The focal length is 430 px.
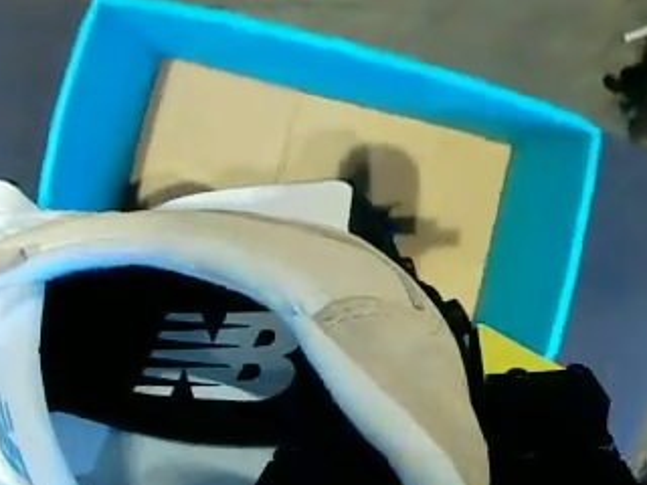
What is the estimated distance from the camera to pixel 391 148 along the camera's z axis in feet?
1.243

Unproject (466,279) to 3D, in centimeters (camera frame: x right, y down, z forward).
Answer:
(13.7, 3.9, 40.0)

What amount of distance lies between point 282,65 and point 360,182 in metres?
0.132

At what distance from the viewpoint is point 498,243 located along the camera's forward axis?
37.8 cm

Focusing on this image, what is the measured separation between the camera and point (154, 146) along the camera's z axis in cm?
37.3

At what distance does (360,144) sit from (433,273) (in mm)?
140

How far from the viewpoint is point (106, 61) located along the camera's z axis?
26.7cm

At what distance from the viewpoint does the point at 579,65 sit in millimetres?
1116

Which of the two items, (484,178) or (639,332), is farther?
(639,332)

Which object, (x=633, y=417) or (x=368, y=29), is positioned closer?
(x=633, y=417)

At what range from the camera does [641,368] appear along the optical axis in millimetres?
429

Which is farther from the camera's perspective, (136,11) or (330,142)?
(330,142)

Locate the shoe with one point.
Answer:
[79,344]

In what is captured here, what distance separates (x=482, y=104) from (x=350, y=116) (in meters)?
0.138

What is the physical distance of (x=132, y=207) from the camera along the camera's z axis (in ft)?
1.254

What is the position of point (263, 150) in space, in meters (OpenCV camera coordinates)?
(-0.056, -0.080, 0.376)

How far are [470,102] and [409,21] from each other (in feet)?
3.255

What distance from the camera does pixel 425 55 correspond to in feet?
3.633
